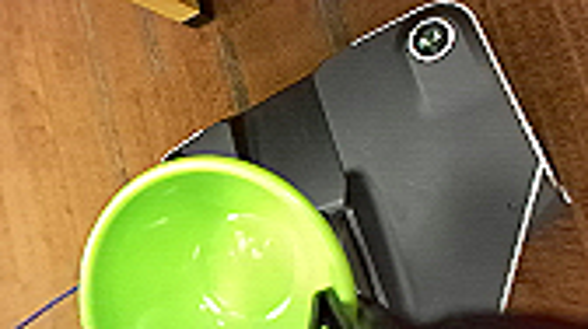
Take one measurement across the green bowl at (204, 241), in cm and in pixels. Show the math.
Real size: about 11.5 cm
Edges: (89, 241), (337, 241)
Size in the image = 337 - 89 = 248 px
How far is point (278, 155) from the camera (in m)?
0.602
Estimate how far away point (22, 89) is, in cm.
148.6
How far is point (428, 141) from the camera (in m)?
0.443
